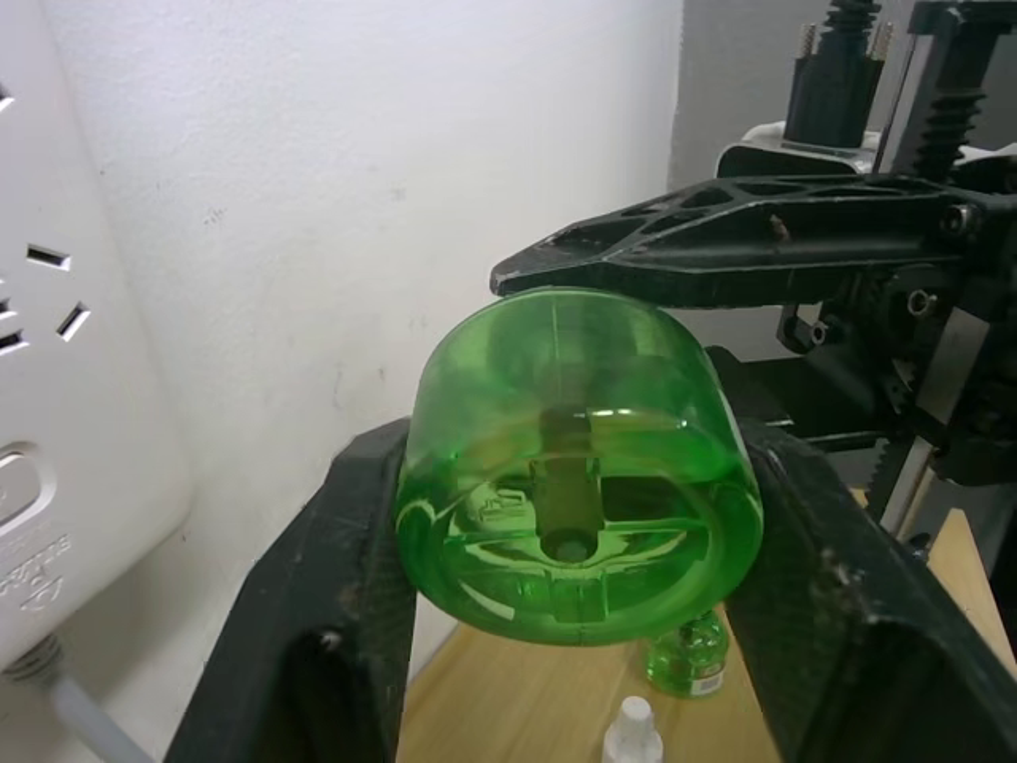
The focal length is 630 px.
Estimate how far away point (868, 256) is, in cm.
9.5
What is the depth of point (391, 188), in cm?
26.6
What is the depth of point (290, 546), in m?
0.065
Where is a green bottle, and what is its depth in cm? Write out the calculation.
Location: (577, 501)
Opposite edges: (409, 438), (758, 501)
Size in pixels = √((758 − 409)² + (501 − 438)²) = 355 px
Real size ≈ 4.0 cm
Depth = focal length × real size / size in pixels = 630 × 4.0 / 355 = 7.1 cm
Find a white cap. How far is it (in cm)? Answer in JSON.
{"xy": [633, 739], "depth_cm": 25.7}
